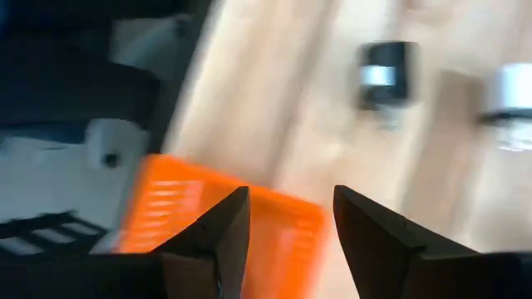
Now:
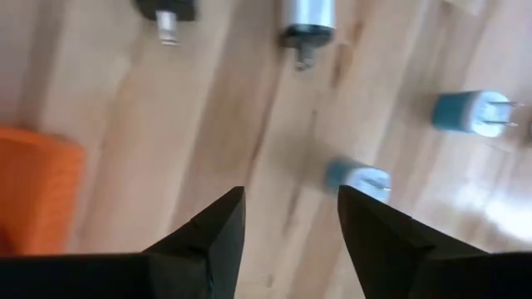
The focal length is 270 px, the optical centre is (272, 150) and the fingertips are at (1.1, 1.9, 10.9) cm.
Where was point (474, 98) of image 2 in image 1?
out of view
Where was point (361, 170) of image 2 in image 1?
out of view
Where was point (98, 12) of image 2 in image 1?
[324, 108]
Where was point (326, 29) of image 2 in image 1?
out of view
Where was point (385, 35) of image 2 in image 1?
out of view
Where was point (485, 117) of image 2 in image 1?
out of view
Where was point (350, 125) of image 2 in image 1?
out of view
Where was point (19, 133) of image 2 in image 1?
[269, 192]
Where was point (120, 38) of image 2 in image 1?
[338, 126]
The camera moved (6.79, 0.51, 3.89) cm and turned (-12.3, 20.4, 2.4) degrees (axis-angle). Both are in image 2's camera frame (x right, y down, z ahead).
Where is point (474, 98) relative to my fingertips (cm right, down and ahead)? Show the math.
Same point in image 1: out of view, so can't triangulate
Depth by eye ≈ 18.2 cm
Right of the camera = (x − centre x) × depth ÷ focal length = (474 − 272) × 18.2 ÷ 270 = 13.6 cm
Down from the camera = (y − centre y) × depth ÷ focal length = (98 − 150) × 18.2 ÷ 270 = -3.5 cm
From the fingertips = (right, down, depth) − fingertips = (13.6, -3.5, 18.2) − (1.1, 1.9, 10.9) = (12.5, -5.4, 7.3) cm
Between the fingers? no
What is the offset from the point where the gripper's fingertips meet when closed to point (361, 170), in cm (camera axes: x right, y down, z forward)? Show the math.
Same point in image 1: out of view, so can't triangulate
Depth by eye ≈ 17.1 cm
Right of the camera = (x − centre x) × depth ÷ focal length = (361 − 272) × 17.1 ÷ 270 = 5.6 cm
Down from the camera = (y − centre y) × depth ÷ focal length = (170 − 150) × 17.1 ÷ 270 = 1.3 cm
From the fingertips = (right, down, depth) − fingertips = (5.6, 1.3, 17.1) − (1.1, 1.9, 10.9) = (4.5, -0.6, 6.2) cm
Between the fingers? no
